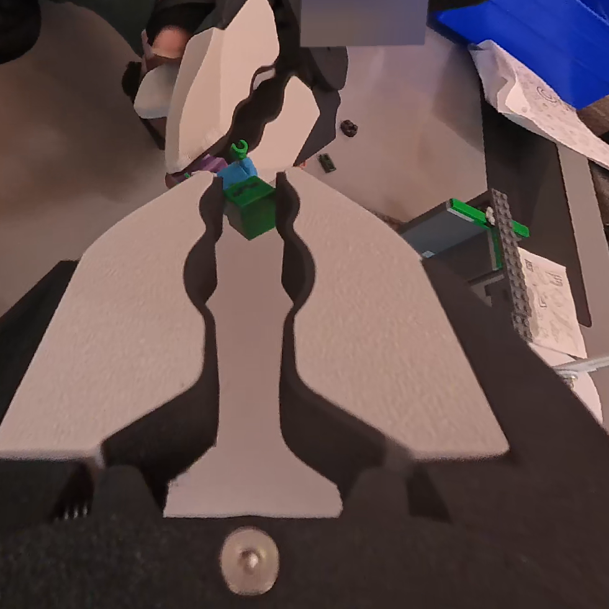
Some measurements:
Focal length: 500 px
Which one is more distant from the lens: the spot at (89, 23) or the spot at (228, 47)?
spot at (89, 23)
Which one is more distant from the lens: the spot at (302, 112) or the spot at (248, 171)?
spot at (302, 112)
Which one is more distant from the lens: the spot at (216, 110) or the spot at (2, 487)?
spot at (216, 110)
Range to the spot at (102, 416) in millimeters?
68
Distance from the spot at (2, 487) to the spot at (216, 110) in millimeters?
132
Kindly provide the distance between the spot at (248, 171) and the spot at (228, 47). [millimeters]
59
